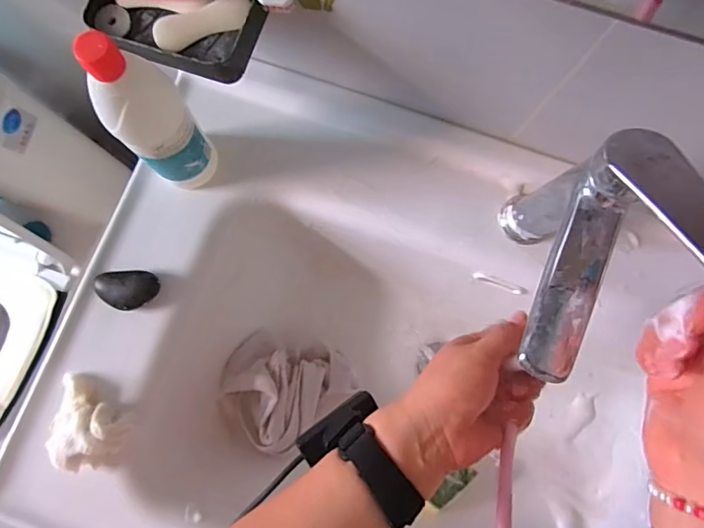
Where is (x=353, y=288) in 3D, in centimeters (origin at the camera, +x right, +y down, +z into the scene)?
(0.1, 3.0, 57.8)

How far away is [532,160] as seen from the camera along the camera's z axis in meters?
0.46

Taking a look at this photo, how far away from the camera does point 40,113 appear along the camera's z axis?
639 mm

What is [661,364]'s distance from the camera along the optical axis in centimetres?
27.1

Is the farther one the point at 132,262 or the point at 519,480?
the point at 519,480

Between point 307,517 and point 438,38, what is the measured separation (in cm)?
39.9

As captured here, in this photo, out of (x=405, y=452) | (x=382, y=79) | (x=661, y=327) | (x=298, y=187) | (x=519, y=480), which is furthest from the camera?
(x=519, y=480)

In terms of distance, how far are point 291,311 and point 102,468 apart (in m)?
0.25

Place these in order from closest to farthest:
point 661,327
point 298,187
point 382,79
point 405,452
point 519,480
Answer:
point 661,327 → point 405,452 → point 382,79 → point 298,187 → point 519,480

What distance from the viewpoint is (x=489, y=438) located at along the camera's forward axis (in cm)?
34.6

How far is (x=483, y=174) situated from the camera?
47.3 cm

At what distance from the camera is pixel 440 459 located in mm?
317

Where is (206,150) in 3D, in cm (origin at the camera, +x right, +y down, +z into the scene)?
(-14.2, -11.1, 42.6)

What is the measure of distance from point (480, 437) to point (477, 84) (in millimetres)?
313

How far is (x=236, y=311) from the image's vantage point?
524 mm

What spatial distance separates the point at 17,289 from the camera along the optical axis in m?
0.94

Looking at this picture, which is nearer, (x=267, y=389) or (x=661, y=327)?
(x=661, y=327)

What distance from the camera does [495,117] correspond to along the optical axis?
0.45 meters

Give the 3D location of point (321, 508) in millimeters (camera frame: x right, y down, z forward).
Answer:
(-20, 155, 292)

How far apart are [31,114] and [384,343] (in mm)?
607

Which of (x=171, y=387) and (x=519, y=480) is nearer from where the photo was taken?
(x=171, y=387)

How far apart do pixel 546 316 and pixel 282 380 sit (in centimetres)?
31.1

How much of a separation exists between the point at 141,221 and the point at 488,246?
1.205 feet
